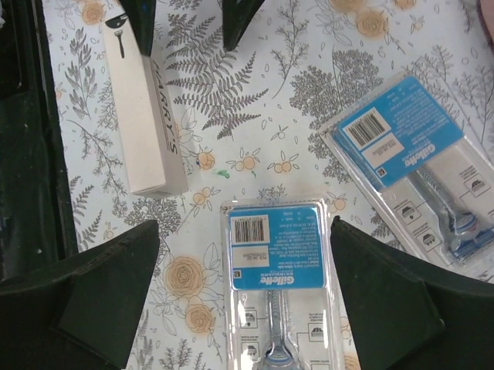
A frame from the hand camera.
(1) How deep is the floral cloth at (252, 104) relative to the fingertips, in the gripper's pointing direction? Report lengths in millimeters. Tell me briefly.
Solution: Estimated 180 mm.
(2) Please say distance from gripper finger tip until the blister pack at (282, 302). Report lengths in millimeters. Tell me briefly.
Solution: 158 mm.
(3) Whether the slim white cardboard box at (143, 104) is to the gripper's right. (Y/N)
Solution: N
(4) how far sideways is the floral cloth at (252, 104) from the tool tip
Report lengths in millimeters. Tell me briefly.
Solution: Probably 6 mm to the right.
